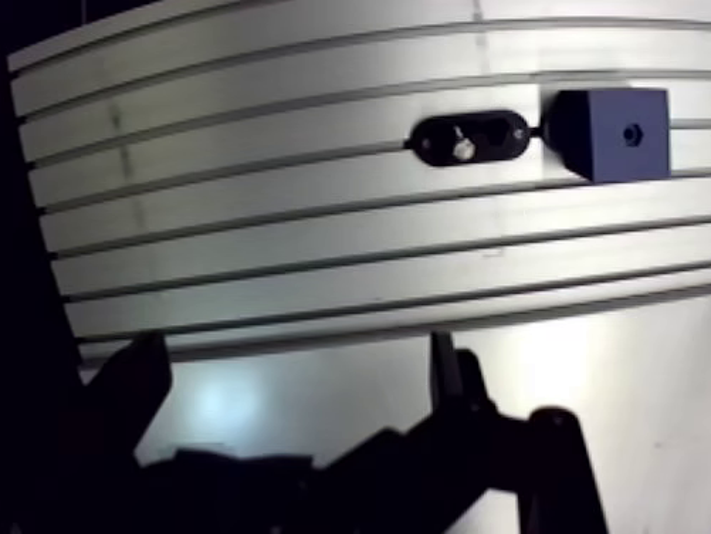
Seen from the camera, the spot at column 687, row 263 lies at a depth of 496 millimetres.
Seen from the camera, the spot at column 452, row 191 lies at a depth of 488 millimetres.
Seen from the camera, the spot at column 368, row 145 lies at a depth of 479 millimetres.
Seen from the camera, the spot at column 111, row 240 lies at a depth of 515 millimetres.
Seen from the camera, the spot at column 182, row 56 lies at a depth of 452 millimetres.
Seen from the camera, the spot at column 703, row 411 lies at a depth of 533 millimetres.
